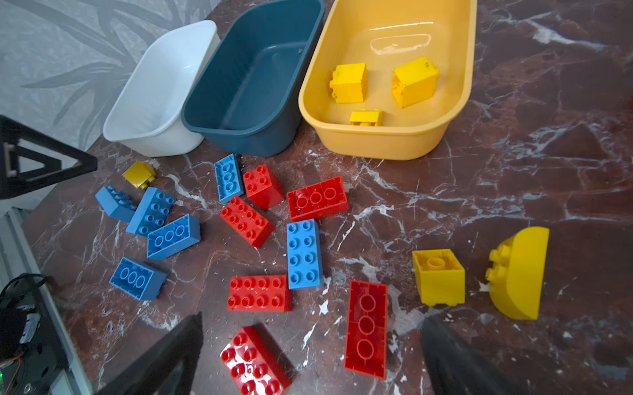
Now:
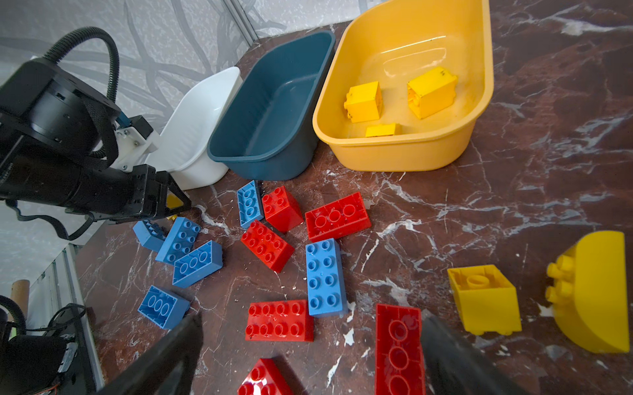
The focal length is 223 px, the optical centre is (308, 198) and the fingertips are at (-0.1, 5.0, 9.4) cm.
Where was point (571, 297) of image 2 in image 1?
[504, 277]
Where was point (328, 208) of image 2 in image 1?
[310, 190]
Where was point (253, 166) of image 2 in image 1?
[233, 140]
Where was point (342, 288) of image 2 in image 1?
[320, 265]
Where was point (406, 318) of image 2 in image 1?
[374, 292]
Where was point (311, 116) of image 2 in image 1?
[297, 95]
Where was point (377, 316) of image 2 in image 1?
[350, 291]
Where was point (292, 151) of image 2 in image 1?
[275, 128]
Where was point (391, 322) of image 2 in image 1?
[362, 296]
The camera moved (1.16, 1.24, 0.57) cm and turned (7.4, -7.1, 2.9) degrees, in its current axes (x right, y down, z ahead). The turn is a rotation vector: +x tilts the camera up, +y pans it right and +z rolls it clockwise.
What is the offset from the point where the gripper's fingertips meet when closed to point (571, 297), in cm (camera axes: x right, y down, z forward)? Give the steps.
Same point in image 1: (504, 277)
Lens distortion: small
Corrected for the turn = (504, 277) rotated by (-7.4, 7.1, -2.9) degrees = (579, 312)
Shift in y = 312 − 297 = 15 px
Pixels from centre = 312 − 198 = 114 px
Depth = (focal length × move down − pixels from centre × move ahead) / shift = (223 × 1.24 − 114 × 0.57) / 15 = (276.52 − 64.98) / 15 = 211.54 / 15 = 14.1 cm
Right of the camera ≈ 16.7 cm
Down from the camera ≈ 5.8 cm
Offset = (right, down, depth) − fingertips = (16.7, 5.8, 14.1) − (-0.1, 5.0, 9.4) = (16.8, 0.8, 4.7) cm
Between the fingers? no
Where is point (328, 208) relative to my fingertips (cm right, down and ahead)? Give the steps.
Same point in image 1: (310, 190)
Lens distortion: small, but non-square pixels can throw off triangulation
Depth by eye ≈ 24.4 cm
Right of the camera = (x − centre x) × depth / focal length = (328 − 308) × 24.4 / 223 = 2.2 cm
Down from the camera = (y − centre y) × depth / focal length = (208 − 198) × 24.4 / 223 = 1.1 cm
Offset = (right, down, depth) − fingertips = (2.2, 1.1, 24.4) − (-0.1, 5.0, 9.4) = (2.3, -3.9, 15.0) cm
Between the fingers? no
